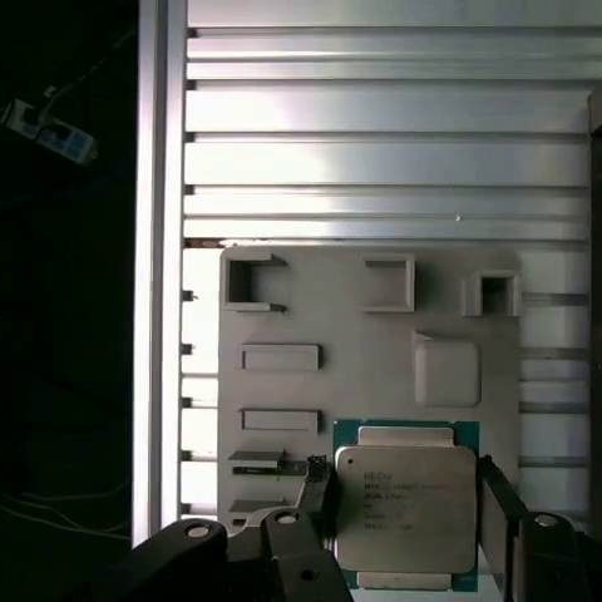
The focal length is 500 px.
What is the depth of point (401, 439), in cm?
15.5
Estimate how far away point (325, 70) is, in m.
0.369
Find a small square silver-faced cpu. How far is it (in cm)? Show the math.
Pixel: (408, 482)
Endpoints: (340, 507), (475, 507)
Apparent size = 475 - 340 = 135 px
Physical size ≈ 4.0 cm
Distance from the camera = focal length × physical size / apparent size = 500 × 4.0 / 135 = 14.8 cm
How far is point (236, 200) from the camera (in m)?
0.370
